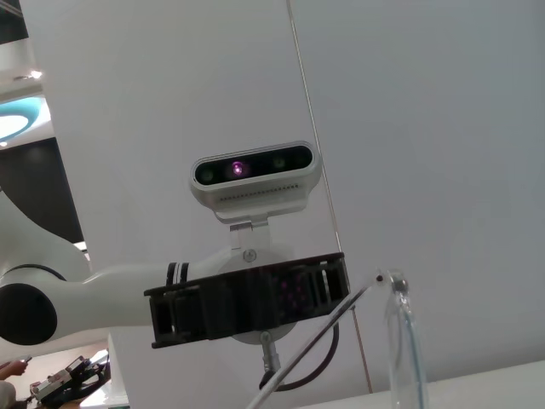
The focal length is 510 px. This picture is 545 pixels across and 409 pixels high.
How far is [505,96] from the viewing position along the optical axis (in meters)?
0.713

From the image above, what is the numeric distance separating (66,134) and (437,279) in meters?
0.600

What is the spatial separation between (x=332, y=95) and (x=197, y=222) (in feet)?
0.905

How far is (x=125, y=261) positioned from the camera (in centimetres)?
80.3

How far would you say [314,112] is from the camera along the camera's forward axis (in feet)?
2.436

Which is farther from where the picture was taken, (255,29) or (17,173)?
(17,173)

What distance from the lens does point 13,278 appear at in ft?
1.466

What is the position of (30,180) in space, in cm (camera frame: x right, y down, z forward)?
(-227.9, -23.4, 478.4)

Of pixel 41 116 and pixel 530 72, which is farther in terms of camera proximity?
pixel 41 116

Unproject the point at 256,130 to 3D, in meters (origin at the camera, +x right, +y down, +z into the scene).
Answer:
(-0.032, -0.110, 0.755)

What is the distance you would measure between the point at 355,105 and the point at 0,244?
48.0 centimetres

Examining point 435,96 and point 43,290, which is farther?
point 435,96

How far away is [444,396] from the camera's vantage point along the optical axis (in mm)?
710

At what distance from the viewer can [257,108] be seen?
749mm

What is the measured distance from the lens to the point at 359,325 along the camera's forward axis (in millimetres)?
791

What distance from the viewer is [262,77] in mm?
740

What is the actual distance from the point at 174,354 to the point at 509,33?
0.665 m

